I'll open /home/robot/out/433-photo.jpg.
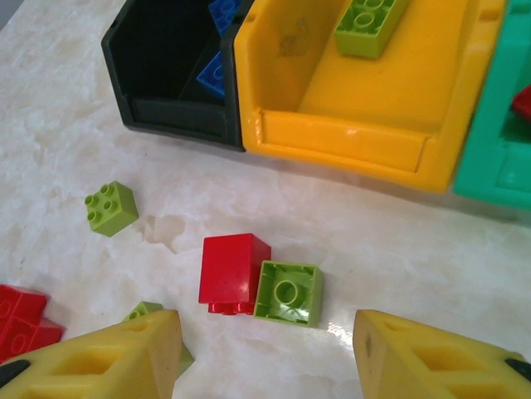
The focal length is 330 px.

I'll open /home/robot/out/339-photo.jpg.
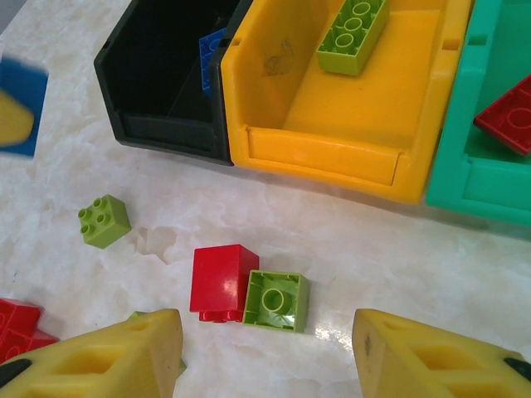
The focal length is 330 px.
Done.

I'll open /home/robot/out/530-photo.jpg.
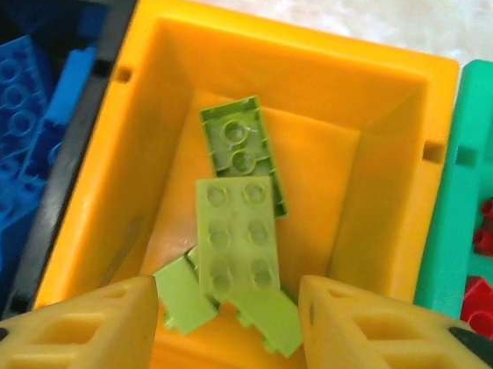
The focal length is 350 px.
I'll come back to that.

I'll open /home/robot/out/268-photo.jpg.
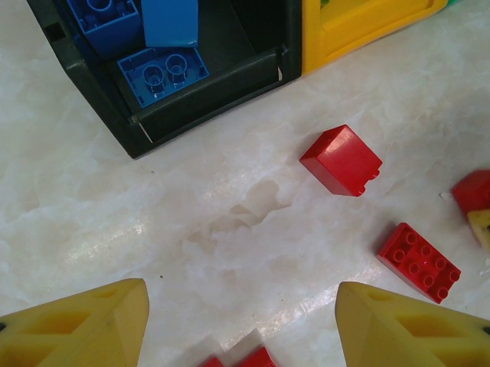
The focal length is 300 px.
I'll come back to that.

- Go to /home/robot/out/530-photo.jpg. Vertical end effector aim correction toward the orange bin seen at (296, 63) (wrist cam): up
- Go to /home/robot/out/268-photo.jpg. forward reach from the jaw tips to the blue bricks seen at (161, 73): 12.9 centimeters
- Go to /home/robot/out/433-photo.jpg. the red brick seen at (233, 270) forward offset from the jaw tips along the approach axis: 7.9 centimeters
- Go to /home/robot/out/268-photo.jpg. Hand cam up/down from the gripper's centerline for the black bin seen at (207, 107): up
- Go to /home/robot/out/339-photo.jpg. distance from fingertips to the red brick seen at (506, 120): 17.3 centimeters
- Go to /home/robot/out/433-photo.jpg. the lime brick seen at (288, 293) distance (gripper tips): 9.3 centimeters
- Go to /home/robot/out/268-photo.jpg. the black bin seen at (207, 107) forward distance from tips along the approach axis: 11.4 centimeters
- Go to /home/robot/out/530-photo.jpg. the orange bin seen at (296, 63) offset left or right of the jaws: 2.7 centimeters right
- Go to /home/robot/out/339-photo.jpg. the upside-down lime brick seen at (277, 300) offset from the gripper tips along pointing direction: 8.0 centimeters
